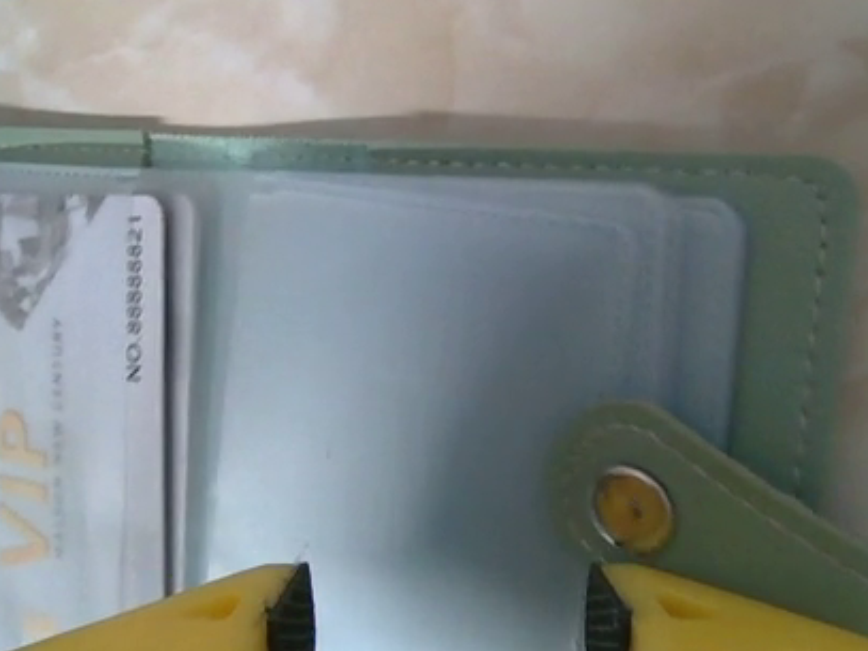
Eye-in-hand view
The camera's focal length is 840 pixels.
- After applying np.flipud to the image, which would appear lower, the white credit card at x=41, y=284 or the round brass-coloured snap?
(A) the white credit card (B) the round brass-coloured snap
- (A)
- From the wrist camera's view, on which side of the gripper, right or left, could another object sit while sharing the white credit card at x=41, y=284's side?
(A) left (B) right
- (A)
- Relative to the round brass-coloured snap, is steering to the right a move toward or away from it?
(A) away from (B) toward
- (B)
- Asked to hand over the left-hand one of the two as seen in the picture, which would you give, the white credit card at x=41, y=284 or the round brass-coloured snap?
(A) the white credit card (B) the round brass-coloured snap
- (A)
